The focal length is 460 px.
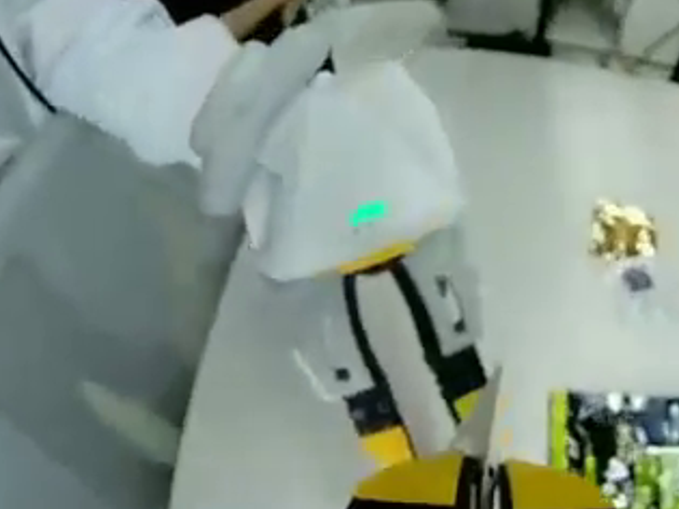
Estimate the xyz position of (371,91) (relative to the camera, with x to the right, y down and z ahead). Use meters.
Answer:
(0.008, -0.048, 0.129)

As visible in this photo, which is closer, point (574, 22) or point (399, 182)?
point (399, 182)

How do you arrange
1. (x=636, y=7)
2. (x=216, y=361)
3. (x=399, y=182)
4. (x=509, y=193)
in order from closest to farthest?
(x=399, y=182)
(x=216, y=361)
(x=509, y=193)
(x=636, y=7)

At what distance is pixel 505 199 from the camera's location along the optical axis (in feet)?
1.22

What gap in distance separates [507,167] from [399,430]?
11.19 inches

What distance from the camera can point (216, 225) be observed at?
0.40 m

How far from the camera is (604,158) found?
0.38 metres

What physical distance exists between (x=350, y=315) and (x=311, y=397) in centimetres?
13.5

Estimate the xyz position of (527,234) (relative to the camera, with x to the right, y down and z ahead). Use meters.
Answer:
(0.152, -0.017, 0.348)

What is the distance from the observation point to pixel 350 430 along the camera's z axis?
0.940 feet

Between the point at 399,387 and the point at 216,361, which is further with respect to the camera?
the point at 216,361

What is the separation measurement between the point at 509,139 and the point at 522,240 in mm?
124

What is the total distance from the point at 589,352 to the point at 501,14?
5.730 feet

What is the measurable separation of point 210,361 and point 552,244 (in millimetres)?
285

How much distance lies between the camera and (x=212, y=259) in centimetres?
39.1

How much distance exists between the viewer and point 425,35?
0.89 metres

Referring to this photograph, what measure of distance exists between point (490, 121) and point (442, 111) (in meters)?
0.05

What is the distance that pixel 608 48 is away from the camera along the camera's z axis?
1.48m

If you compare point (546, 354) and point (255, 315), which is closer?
point (546, 354)

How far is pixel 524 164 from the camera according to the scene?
0.39m

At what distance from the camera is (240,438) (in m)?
0.29

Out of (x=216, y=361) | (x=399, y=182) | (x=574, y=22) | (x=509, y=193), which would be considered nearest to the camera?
(x=399, y=182)

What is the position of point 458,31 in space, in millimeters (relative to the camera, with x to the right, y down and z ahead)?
(455, -964, 1751)
